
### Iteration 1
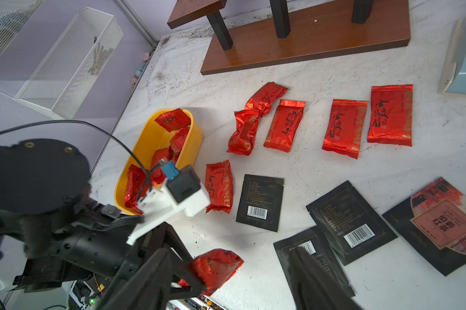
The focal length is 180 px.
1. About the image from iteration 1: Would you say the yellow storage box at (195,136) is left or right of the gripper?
left

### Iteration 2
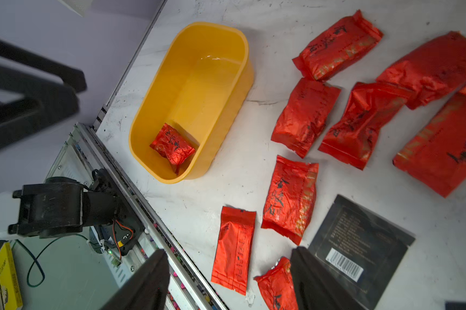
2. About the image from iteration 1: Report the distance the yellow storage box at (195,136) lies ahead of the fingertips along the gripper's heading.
12.9 inches
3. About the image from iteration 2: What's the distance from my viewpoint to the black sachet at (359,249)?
8.3 inches
